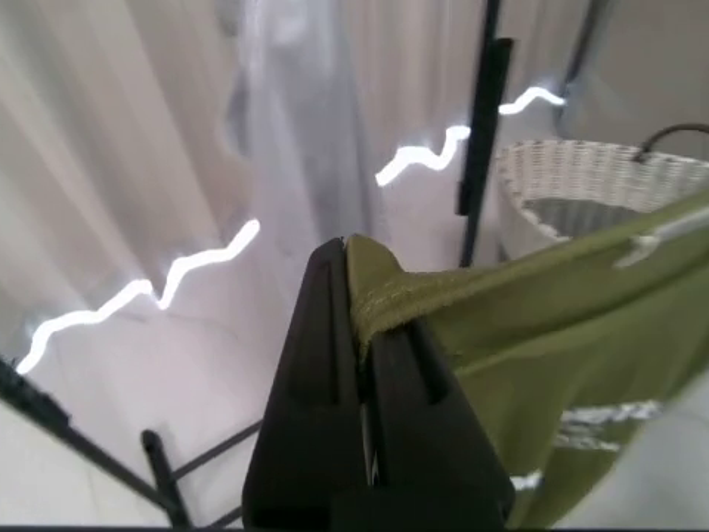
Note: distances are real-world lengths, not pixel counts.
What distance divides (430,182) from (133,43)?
980mm

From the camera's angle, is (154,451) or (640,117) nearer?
(154,451)

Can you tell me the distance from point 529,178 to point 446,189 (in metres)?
0.525

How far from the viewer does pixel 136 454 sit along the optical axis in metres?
1.024

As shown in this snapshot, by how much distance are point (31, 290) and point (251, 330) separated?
56.9 centimetres

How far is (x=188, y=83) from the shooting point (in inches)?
41.03

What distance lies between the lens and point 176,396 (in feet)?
3.636

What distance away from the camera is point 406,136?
5.161ft

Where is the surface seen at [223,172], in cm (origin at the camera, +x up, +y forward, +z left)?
(25.0, 123.8, 34.9)

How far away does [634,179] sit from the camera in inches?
38.54

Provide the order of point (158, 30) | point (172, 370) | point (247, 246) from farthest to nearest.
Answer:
point (247, 246)
point (172, 370)
point (158, 30)

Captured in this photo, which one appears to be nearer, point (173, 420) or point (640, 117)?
point (173, 420)

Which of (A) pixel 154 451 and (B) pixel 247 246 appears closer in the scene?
(A) pixel 154 451

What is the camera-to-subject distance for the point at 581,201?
3.504 feet

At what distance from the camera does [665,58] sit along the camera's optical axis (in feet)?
4.578

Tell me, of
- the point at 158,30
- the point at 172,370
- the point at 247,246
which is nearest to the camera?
the point at 158,30

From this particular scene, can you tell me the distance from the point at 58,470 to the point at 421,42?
144.0cm

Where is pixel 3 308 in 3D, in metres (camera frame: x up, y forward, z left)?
(-0.106, 1.098, 0.878)

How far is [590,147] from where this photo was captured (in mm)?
972

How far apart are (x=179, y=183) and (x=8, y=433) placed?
0.737 m

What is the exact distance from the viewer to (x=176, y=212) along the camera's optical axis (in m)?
1.232

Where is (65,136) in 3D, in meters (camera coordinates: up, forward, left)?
(0.279, 0.961, 0.622)

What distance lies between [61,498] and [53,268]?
541 millimetres
